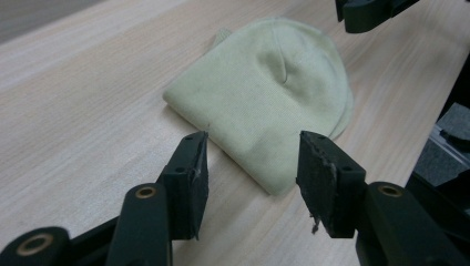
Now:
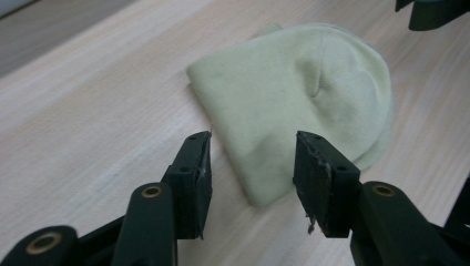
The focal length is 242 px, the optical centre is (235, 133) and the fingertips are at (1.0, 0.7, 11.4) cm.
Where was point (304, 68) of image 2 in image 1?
[267, 60]
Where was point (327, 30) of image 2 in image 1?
[273, 22]
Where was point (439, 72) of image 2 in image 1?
[387, 76]
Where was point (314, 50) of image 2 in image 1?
[269, 42]
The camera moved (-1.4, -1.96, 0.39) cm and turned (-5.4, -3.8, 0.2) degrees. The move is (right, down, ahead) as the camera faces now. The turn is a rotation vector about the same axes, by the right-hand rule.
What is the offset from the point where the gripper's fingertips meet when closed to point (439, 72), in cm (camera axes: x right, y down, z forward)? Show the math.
Same point in image 1: (387, 76)
Lens distortion: small
With the camera's turn undone = (387, 76) rotated by (5.4, 3.8, -0.2) degrees = (415, 47)
Parallax in y = 47 - 72 = -25 px
Pixels from centre = 47 - 133 = -86 px
Depth = (focal length * move down - pixels from centre * move ahead) / parallax = (242 * (-1.96) - (-86) * 0.39) / (-25) = (-474.32 - (-33.54)) / (-25) = -440.78 / (-25) = 17.6 cm
Right of the camera ~ 15.1 cm
Down from the camera ~ -4.5 cm
Offset = (right, down, depth) - fingertips = (15.1, -4.5, 17.6) - (1.0, 0.7, 11.4) = (14.1, -5.2, 6.2) cm
Between the fingers? no
